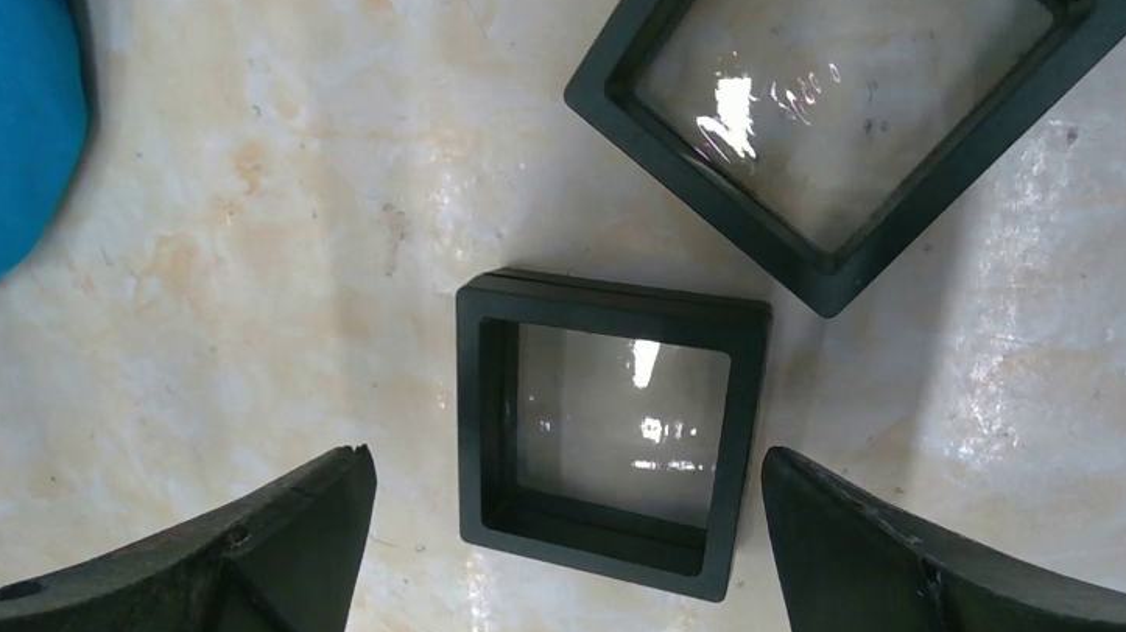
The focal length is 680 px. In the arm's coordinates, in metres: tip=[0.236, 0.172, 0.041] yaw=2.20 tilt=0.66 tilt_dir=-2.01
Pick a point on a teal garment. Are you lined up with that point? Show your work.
Teal garment: at (3, 112)
Spot straight below the gripper: (602, 416)
Gap right in the image ≈ -0.161 m
Gap up in the image ≈ 0.075 m
Image right, in the arm's axes = (cos(yaw), sin(yaw)) = (cos(2.20), sin(2.20)) = (-0.589, 0.808)
Image up, in the arm's axes = (-sin(yaw), cos(yaw)) = (-0.808, -0.589)
Move = gap right × image right + gap up × image up = -0.161 × (-0.589, 0.808) + 0.075 × (-0.808, -0.589) = (0.034, -0.174) m
Goal = tip + move = (0.236, 0.172) + (0.034, -0.174) = (0.270, -0.002) m
Length of the move = √(0.034² + (-0.174)²) = 0.177 m
Lined up (within 0.02 m)? 0.177 ≥ 0.02, so no
